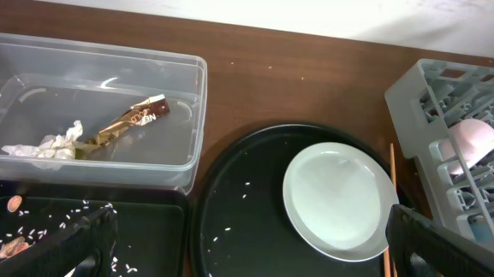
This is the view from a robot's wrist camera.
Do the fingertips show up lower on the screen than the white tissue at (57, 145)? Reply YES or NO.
YES.
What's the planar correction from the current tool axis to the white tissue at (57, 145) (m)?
0.268 meters left, 0.120 meters down.
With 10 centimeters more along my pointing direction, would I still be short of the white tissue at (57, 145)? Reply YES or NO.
YES.
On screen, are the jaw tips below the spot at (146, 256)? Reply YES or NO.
NO.
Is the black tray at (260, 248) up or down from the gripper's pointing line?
Down.
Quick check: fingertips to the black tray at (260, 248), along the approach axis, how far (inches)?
8.0 inches.
